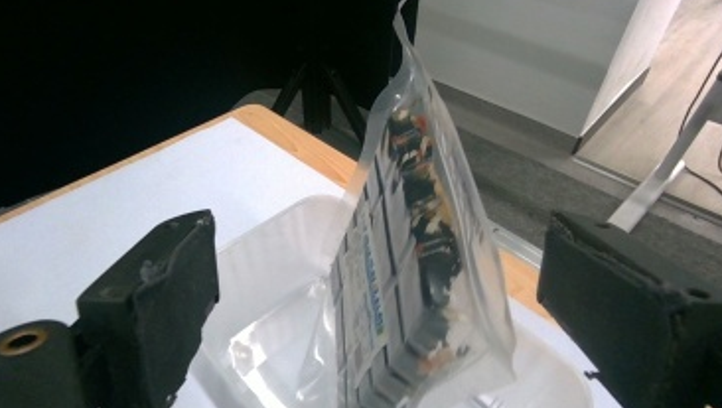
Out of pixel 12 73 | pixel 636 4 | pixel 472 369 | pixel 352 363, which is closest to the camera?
pixel 472 369

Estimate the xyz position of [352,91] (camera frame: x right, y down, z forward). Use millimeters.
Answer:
(-34, -409, 1570)

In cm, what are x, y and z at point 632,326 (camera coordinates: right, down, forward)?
(4.5, 2.0, 7.3)

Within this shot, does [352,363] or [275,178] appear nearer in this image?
[352,363]

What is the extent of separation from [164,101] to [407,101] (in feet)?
4.067

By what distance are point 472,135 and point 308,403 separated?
61.00 inches

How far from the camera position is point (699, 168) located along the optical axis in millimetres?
1581

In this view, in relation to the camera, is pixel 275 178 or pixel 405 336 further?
pixel 275 178

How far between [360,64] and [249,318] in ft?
4.129

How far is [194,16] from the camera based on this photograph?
120.2 cm

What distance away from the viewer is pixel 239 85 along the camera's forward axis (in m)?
1.465

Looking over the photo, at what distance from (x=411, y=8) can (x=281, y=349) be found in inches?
64.92

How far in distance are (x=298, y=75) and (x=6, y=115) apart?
84.5cm

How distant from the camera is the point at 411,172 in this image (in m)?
0.206

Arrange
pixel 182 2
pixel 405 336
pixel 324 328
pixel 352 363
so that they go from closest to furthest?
1. pixel 405 336
2. pixel 352 363
3. pixel 324 328
4. pixel 182 2

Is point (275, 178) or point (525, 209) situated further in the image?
point (525, 209)

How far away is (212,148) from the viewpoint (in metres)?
0.539

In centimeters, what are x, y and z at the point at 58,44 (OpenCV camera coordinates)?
(-71.5, -37.8, 98.0)

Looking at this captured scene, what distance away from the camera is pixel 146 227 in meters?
0.438

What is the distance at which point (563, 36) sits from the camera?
1448 mm

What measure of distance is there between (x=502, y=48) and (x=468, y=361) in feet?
5.464

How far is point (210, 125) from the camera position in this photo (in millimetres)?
589

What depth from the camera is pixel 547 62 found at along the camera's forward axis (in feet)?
5.010
